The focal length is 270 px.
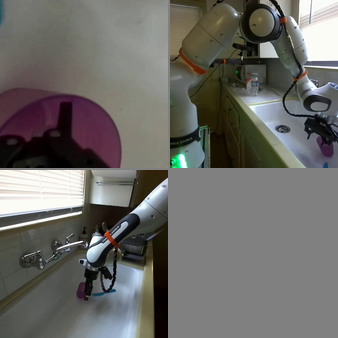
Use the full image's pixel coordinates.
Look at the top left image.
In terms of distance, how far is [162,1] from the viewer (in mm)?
201

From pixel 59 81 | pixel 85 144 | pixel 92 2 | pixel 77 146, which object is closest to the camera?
pixel 77 146

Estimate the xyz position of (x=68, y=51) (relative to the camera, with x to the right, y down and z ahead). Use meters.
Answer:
(-0.012, -0.024, 0.197)

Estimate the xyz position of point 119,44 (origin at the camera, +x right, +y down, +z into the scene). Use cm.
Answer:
(2.7, -3.1, 20.7)

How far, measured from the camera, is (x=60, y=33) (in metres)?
0.189

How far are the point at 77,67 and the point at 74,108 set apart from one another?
45mm

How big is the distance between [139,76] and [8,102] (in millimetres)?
109

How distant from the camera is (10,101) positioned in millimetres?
188

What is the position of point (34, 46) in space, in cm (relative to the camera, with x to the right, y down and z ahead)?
(-3.5, -2.7, 18.8)

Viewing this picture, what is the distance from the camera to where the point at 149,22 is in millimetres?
206

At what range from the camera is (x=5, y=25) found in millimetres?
175

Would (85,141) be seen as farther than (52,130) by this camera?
Yes

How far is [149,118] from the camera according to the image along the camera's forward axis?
0.830 ft

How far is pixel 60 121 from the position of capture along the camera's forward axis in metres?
0.135

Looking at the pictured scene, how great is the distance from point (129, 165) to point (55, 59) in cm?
14.5

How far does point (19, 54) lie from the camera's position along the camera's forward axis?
0.614ft

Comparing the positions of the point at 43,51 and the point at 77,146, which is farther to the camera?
the point at 43,51

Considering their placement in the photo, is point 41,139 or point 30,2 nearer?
point 41,139

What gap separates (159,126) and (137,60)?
8.0 cm

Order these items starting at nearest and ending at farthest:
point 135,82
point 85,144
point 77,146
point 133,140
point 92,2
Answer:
point 77,146, point 85,144, point 92,2, point 135,82, point 133,140

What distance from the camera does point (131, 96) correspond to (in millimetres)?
235

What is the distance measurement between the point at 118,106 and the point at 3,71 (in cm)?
10.4
